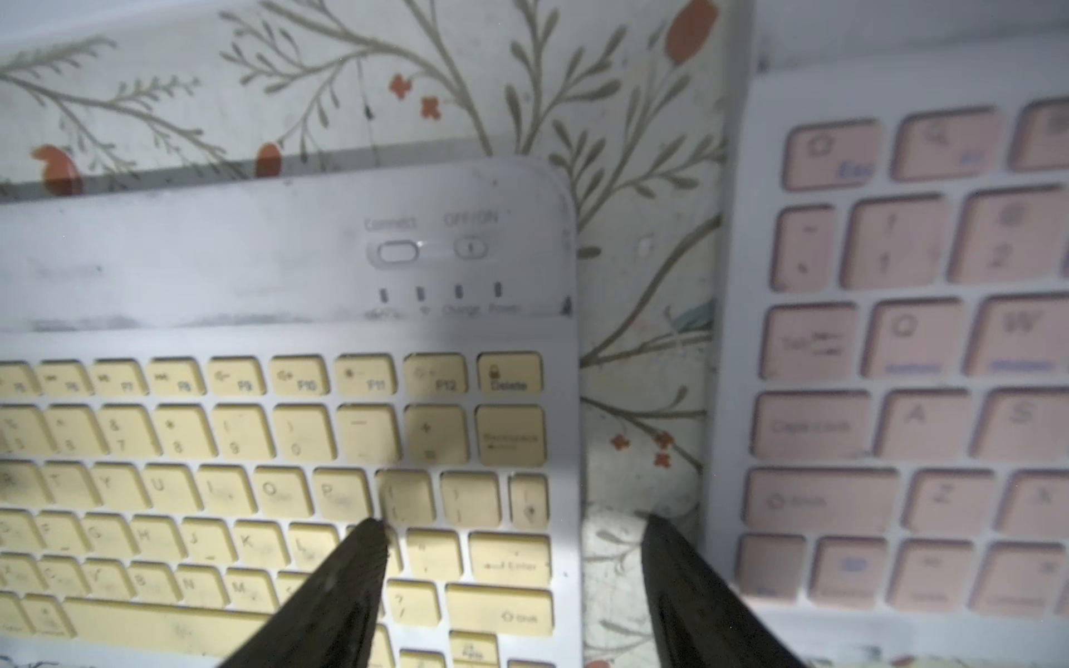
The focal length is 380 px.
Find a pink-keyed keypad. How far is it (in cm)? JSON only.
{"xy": [907, 499], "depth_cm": 7.7}
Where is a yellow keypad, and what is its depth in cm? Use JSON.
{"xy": [298, 374], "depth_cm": 8.9}
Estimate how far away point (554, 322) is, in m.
0.079
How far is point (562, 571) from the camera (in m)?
0.095
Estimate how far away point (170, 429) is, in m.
0.099
